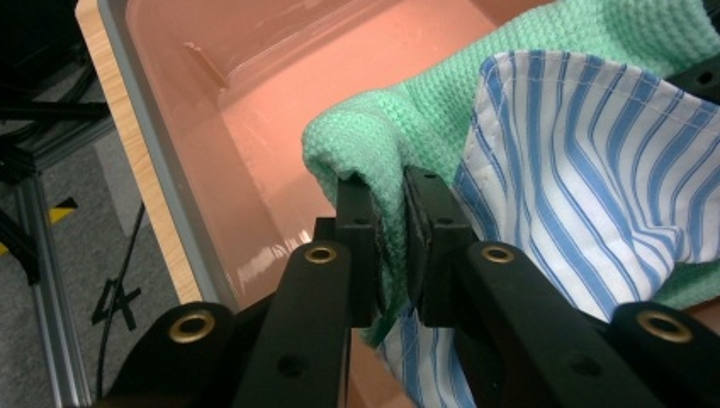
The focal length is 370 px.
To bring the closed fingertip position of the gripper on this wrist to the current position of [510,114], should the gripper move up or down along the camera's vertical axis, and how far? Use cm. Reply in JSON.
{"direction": "up", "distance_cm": 2.8}

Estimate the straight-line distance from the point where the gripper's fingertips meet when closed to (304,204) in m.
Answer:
0.098

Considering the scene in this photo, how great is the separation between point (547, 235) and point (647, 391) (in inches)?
2.31

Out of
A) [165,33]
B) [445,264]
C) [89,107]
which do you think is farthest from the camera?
[89,107]

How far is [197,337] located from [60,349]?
1.202 meters

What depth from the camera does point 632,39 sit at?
0.093 metres

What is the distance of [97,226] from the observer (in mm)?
1038

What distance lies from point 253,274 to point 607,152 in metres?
0.119

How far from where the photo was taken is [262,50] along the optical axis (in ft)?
0.793

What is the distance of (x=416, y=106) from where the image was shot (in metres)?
0.117

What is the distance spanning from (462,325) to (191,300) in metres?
0.172

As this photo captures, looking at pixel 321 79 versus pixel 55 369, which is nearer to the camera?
pixel 321 79

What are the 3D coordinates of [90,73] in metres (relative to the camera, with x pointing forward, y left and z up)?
(1.195, 0.877, 0.424)

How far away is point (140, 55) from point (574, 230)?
17.8 cm

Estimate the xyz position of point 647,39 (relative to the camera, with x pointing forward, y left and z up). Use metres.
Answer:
(0.091, -0.072, 0.041)

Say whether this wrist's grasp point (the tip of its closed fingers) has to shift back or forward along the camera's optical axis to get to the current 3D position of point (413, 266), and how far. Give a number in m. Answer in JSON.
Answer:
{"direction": "back", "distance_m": 0.024}

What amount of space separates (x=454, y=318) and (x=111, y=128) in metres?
1.346

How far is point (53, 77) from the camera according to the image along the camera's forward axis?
1.205 metres

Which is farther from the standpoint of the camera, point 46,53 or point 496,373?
point 46,53

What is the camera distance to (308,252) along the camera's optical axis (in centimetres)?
7.3

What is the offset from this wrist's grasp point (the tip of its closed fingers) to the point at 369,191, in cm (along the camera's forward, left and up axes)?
(-2.0, 0.8, 1.0)

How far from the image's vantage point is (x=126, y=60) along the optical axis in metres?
0.143

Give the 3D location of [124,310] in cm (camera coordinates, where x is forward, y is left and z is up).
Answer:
(94.9, 60.7, -27.8)

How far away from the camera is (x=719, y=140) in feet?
0.296

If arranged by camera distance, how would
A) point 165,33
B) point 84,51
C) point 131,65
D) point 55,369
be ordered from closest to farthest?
1. point 131,65
2. point 165,33
3. point 55,369
4. point 84,51

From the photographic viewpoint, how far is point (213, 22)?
0.695ft

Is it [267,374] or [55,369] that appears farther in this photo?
[55,369]
